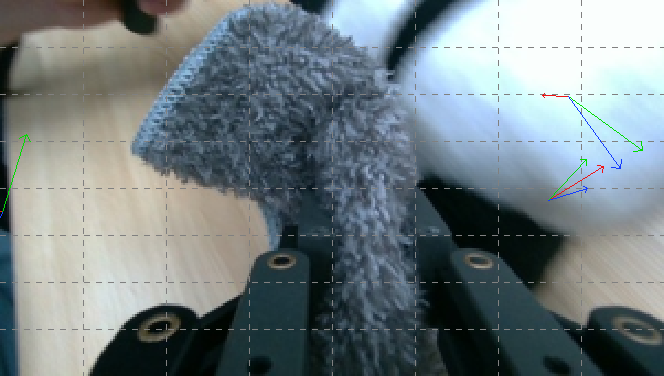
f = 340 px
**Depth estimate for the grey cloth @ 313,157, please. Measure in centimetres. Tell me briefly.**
9.2 cm.

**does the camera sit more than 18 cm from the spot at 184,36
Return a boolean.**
true

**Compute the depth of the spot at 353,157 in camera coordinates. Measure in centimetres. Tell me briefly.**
That's 8.5 cm.

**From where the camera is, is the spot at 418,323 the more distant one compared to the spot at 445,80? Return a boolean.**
false

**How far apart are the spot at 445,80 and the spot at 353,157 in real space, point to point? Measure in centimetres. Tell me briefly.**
About 6.7 cm.

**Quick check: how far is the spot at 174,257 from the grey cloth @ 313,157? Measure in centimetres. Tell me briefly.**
Straight line: 14.6 cm.

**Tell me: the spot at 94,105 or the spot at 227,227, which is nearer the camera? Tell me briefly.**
The spot at 227,227 is closest.

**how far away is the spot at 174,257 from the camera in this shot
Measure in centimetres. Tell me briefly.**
The depth is 19.8 cm.

